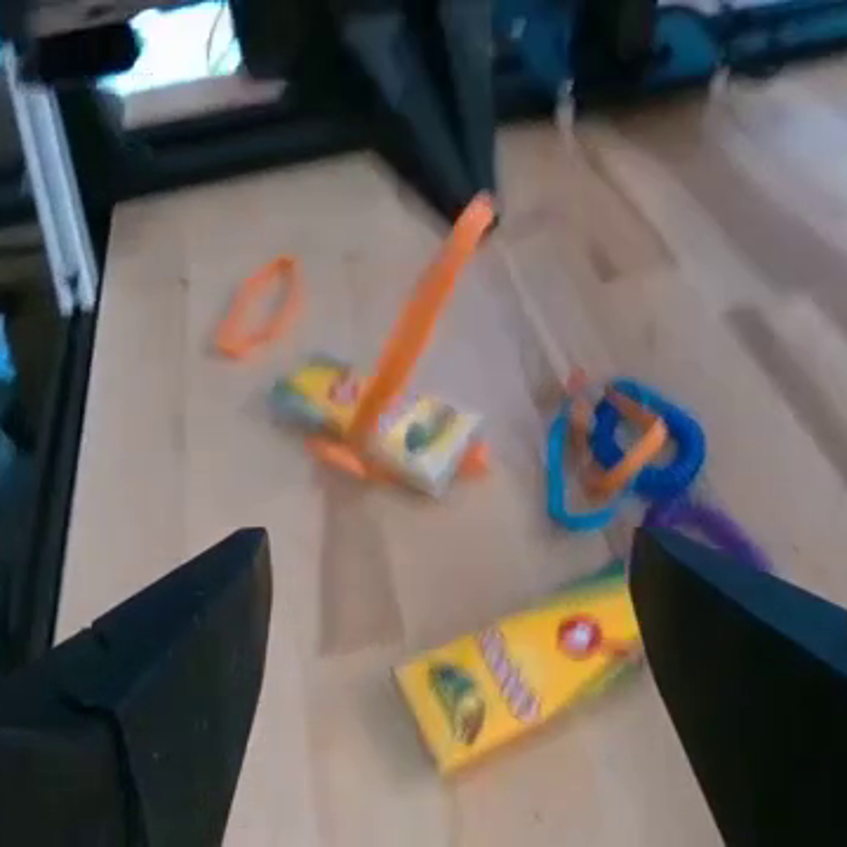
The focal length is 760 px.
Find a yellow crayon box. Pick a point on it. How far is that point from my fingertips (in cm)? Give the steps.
Where the fingertips would meet: at (469, 551), depth ≈ 10.9 cm
Yellow crayon box: at (485, 685), depth ≈ 25.0 cm
Ahead = object depth − fingertip depth = 25.0 − 10.9 = 14.1 cm
Right of the fingertips ≈ 1.9 cm
Down from the fingertips ≈ 6.8 cm
Distance = √(ahead² + right² + down²) = √(14.1² + 1.9² + 6.8²) = 15.8 cm
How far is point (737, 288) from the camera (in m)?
0.383
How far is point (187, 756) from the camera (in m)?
0.072
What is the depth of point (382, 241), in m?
0.446
